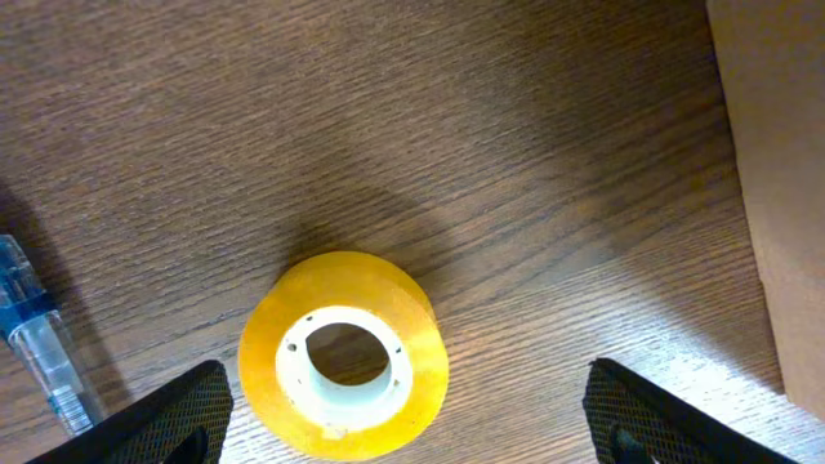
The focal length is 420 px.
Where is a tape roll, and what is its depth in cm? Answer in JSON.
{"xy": [344, 423], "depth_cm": 11.2}
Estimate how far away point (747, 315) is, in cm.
13.5
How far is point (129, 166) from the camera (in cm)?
11.3
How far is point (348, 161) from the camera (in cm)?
11.7
